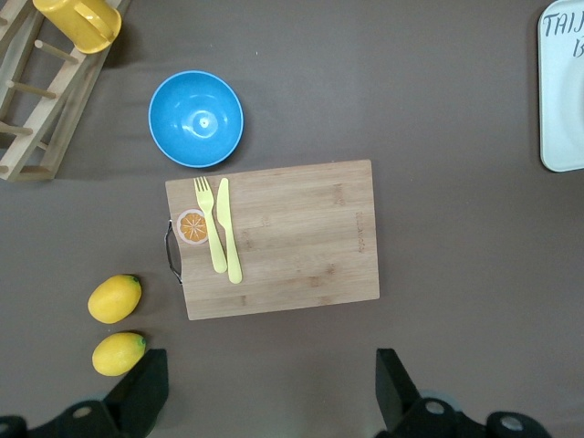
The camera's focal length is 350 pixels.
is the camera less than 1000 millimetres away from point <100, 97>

Yes.

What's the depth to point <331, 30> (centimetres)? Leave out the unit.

54.0

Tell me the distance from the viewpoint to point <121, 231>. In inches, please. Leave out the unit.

22.6

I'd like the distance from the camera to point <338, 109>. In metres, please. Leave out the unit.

0.560

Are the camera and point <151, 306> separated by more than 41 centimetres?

Yes.

